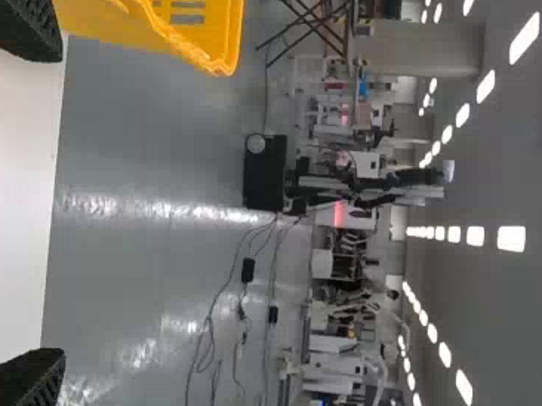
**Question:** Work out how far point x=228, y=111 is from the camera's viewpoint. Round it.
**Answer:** ~4.0 m

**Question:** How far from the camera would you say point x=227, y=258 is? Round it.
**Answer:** ~4.3 m

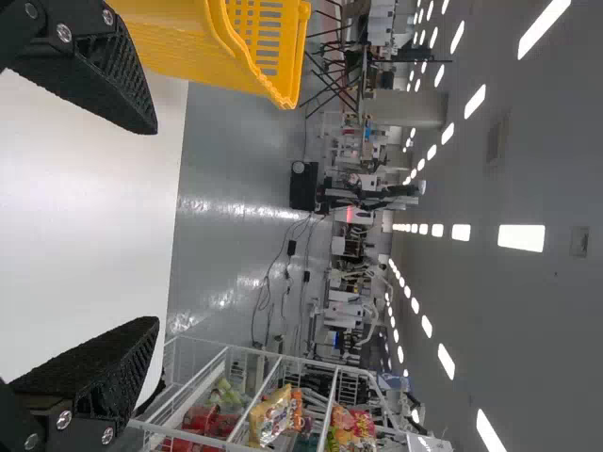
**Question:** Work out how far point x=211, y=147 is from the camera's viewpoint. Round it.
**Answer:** ~2.4 m

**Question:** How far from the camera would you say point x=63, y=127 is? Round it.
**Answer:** ~0.4 m

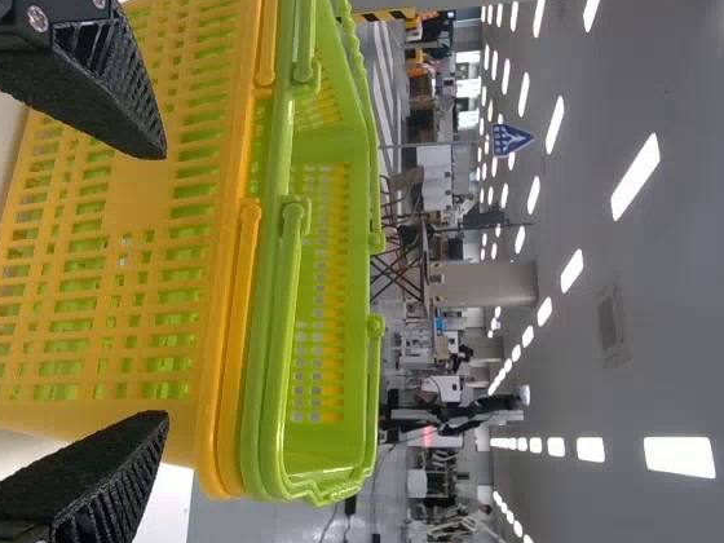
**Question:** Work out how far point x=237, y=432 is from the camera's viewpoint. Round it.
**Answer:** ~0.2 m

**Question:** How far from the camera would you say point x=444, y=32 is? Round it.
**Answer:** ~7.9 m

